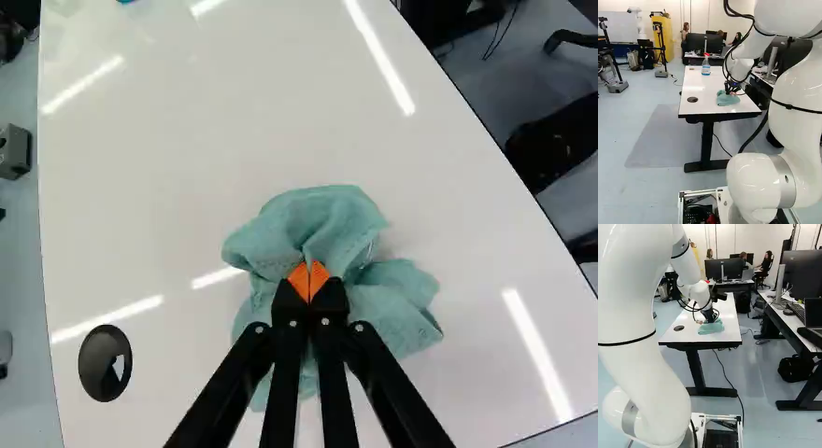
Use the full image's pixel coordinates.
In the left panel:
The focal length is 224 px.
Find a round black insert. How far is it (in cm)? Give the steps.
Pixel: (105, 362)
Edge pixels: (104, 325), (104, 401)
Size in the image = 401 - 325 = 76 px
True size ≈ 8.6 cm
Depth = focal length · true size / size in the image = 224 · 8.6 / 76 = 25.3 cm
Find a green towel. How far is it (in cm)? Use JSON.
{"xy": [322, 219], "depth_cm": 17.5}
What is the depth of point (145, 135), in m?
0.310
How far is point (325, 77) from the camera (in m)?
0.273
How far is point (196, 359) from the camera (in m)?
0.236
